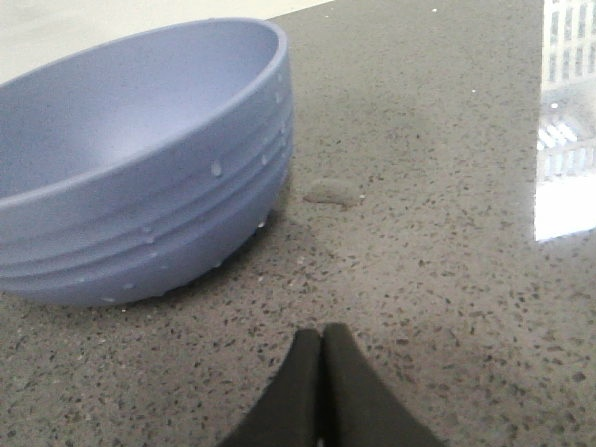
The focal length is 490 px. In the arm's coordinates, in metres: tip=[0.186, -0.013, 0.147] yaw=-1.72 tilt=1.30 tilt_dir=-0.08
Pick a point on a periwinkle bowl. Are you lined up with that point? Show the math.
Periwinkle bowl: at (140, 160)
Where the gripper would land if it went straight down: (354, 432)
Error right in the picture ≈ -0.036 m
Error up in the picture ≈ 0.037 m
Picture right, in the arm's axes = (cos(yaw), sin(yaw)) = (cos(-1.72), sin(-1.72)) = (-0.149, -0.989)
Picture up, in the arm's axes = (-sin(yaw), cos(yaw)) = (0.989, -0.149)
Move = error right × picture right + error up × picture up = -0.036 × (-0.149, -0.989) + 0.037 × (0.989, -0.149) = (0.042, 0.030) m
New position = tip + move = (0.186, -0.013) + (0.042, 0.030) = (0.228, 0.017) m
Distance to move = √(0.042² + 0.030²) = 0.052 m
Lined up (within 0.02 m)? 0.052 ≥ 0.02, so no
